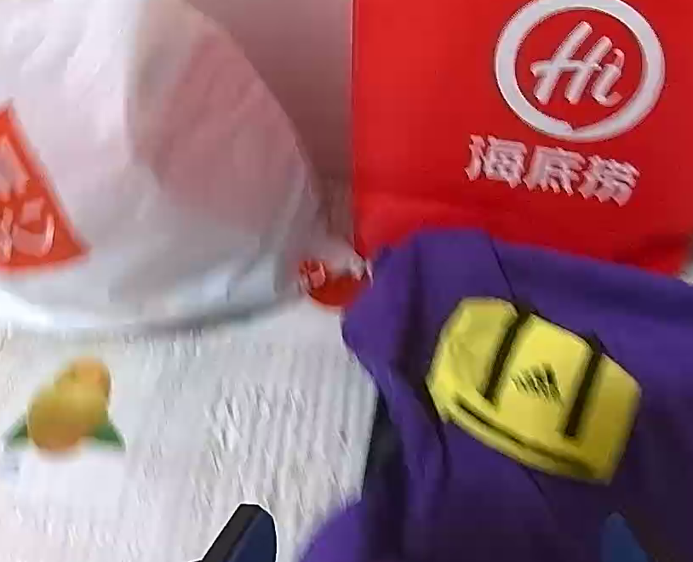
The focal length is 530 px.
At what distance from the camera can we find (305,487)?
0.791 ft

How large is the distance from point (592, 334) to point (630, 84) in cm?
15.3

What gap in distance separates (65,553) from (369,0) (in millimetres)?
308

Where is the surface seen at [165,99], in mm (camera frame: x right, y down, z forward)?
(-75, -76, 197)

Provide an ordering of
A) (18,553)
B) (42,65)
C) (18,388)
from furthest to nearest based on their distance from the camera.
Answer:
(18,388) → (18,553) → (42,65)

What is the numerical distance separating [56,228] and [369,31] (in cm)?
17.2

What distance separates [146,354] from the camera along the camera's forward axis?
29.7cm

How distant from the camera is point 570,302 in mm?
305

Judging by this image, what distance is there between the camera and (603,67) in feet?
0.73

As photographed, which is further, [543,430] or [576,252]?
[576,252]

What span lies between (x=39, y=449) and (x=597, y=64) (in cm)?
36.0

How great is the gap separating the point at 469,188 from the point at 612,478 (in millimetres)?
181

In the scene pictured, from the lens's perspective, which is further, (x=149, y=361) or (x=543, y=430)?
(x=149, y=361)

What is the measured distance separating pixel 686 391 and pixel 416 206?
0.20 meters

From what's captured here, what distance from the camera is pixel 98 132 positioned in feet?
0.60

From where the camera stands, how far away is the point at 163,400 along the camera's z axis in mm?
276

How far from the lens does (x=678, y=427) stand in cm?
24.9

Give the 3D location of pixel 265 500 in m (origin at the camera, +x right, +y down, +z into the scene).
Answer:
(-0.042, 0.104, 0.236)

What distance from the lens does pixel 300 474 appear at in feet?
0.81

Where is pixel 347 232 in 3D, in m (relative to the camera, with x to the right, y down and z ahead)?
(0.000, -0.033, 0.355)

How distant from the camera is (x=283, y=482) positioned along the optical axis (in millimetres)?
243

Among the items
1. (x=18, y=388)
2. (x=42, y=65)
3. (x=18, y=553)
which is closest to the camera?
(x=42, y=65)

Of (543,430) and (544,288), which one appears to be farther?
(544,288)
